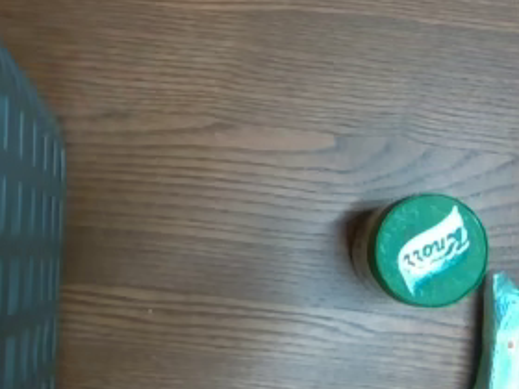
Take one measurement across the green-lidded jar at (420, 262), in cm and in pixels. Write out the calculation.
Actual size ≈ 6.1 cm
Opposite edges: (420, 195), (420, 304)
Size in the image = 304 - 195 = 109 px
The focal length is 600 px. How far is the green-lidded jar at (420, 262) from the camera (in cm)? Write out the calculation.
Depth = focal length · actual size / size in the image = 600 · 6.1 / 109 = 33.6 cm
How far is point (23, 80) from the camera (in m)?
0.29
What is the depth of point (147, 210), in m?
0.42
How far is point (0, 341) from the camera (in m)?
0.26
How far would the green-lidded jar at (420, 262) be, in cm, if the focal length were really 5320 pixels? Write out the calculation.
Depth = focal length · actual size / size in the image = 5320 · 6.1 / 109 = 297.7 cm
